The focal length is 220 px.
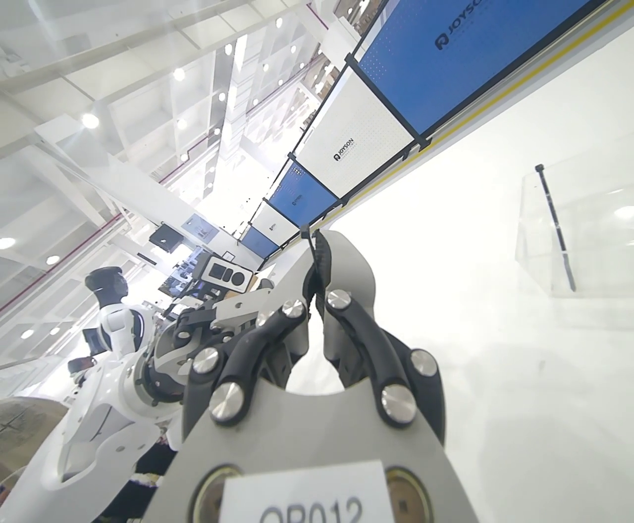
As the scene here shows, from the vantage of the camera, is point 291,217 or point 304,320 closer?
point 304,320

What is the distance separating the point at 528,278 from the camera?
17.4cm

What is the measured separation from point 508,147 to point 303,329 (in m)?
0.358

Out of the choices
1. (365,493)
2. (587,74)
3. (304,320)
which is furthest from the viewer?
(587,74)

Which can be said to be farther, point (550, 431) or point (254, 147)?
point (254, 147)

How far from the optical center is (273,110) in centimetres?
507.5

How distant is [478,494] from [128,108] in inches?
189.41

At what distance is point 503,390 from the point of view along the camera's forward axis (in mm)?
144

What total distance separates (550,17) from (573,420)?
88.45 inches

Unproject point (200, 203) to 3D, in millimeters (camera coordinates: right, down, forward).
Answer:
(-2897, -932, 4893)

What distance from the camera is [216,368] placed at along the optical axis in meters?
0.068

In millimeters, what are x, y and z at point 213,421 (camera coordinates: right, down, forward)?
(-29, 44, 55)

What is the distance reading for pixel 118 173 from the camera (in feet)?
10.703

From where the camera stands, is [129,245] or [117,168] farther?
[129,245]

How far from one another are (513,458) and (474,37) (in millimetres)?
2266

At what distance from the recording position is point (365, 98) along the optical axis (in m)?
2.130

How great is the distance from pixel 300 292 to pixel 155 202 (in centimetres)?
454.9

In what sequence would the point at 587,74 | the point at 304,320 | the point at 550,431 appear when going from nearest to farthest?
1. the point at 304,320
2. the point at 550,431
3. the point at 587,74

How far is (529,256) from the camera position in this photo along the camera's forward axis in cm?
17.9

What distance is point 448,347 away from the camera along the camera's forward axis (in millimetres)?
191

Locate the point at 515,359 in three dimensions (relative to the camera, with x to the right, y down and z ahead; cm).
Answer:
(12.5, 7.7, 14.8)

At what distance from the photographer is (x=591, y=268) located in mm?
145

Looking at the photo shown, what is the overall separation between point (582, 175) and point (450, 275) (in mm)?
135
